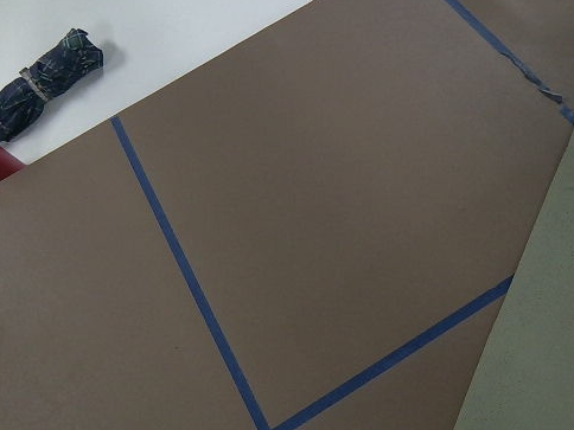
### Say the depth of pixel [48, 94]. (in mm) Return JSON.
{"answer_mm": 804}

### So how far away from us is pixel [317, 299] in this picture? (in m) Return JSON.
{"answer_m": 0.51}

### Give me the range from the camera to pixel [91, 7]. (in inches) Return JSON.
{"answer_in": 35}

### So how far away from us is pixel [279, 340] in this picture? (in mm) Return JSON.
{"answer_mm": 506}

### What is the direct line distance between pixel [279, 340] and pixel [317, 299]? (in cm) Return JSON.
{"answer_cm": 5}

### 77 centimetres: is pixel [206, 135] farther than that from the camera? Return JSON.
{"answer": false}

